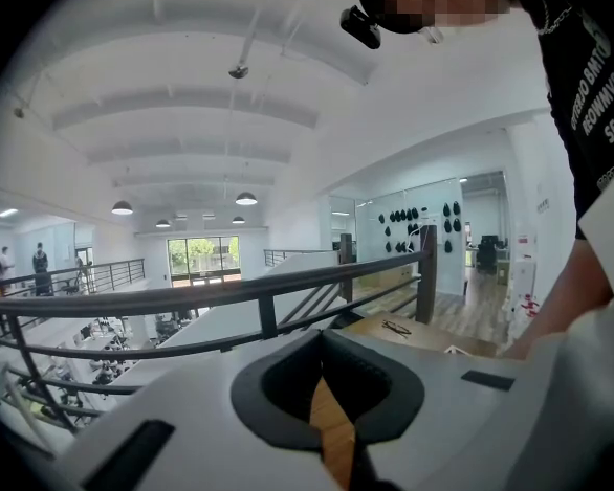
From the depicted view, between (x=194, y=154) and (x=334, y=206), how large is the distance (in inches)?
155.88

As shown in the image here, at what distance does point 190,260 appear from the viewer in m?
5.706

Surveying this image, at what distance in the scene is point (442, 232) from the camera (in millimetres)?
2640

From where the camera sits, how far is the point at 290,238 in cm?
495.9

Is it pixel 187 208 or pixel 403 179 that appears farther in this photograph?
pixel 187 208

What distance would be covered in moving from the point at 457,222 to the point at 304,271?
3.439 metres

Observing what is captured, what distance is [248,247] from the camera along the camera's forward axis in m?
6.376

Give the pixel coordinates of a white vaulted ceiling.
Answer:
[191,102]

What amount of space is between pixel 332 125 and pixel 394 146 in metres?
1.514

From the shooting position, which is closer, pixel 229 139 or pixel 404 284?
pixel 404 284

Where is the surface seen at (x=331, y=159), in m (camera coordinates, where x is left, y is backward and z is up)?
(-0.439, -2.734, 1.601)

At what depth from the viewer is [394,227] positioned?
3.682 metres

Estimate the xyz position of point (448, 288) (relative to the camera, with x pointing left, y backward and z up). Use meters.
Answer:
(-2.956, -2.526, -0.879)

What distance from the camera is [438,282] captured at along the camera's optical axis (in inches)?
108.34

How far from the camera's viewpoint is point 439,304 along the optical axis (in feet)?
7.126

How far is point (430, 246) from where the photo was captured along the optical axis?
4.521ft

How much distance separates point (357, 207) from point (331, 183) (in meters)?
1.908

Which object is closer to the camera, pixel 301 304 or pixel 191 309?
pixel 191 309
